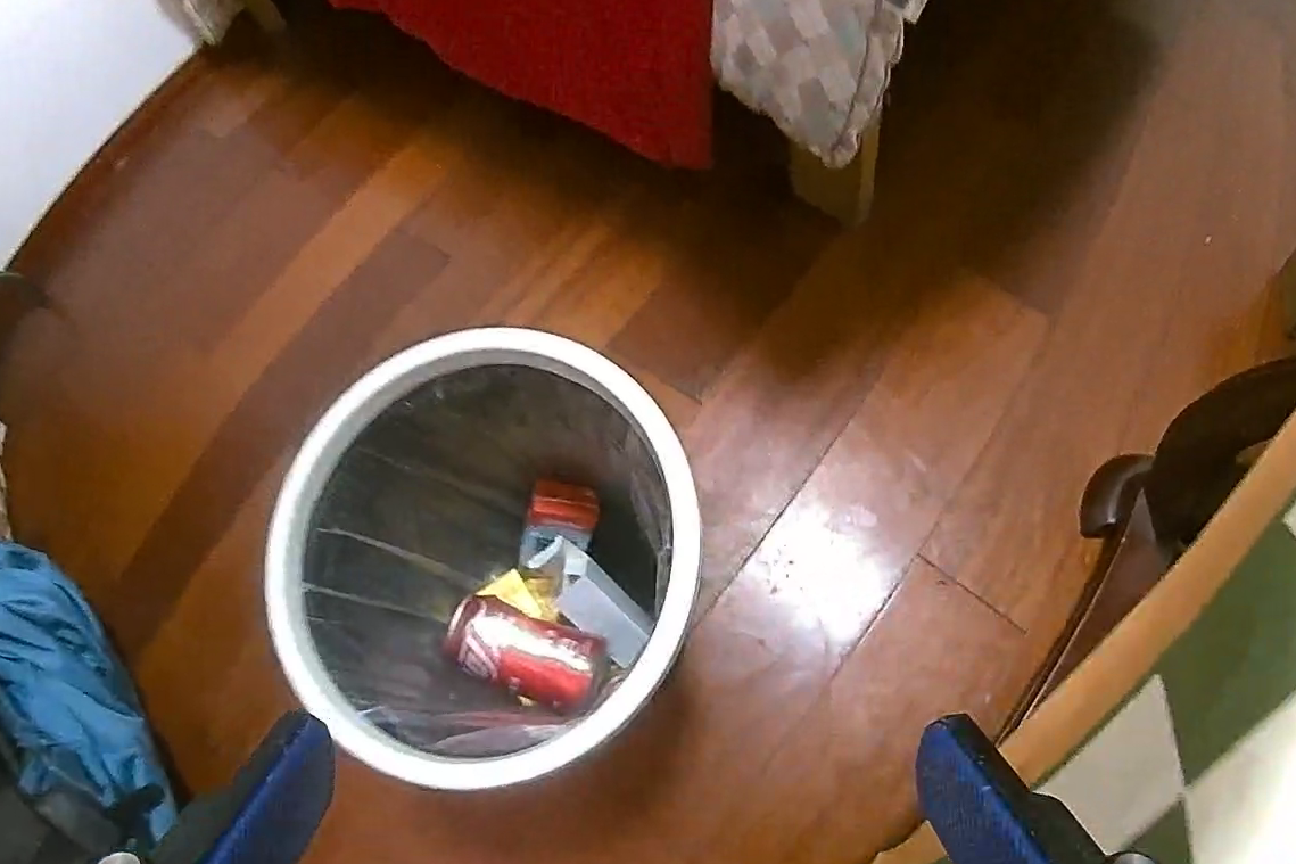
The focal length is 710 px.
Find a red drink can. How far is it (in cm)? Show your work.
Location: (527, 650)
Endpoints: (511, 691), (539, 617)
Size in pixels = √((539 − 511)² + (691 − 617)²) = 79 px
Real size ≈ 5.6 cm
Depth = focal length × real size ÷ size in pixels = 710 × 5.6 ÷ 79 = 50.3 cm
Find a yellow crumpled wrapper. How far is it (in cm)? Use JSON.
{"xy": [522, 587], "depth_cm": 55.6}
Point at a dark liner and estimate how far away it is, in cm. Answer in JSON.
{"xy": [387, 524], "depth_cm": 45.9}
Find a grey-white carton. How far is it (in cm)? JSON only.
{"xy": [593, 597], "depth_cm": 52.4}
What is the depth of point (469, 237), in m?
0.785
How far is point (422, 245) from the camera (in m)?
0.797
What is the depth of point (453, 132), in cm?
86.1
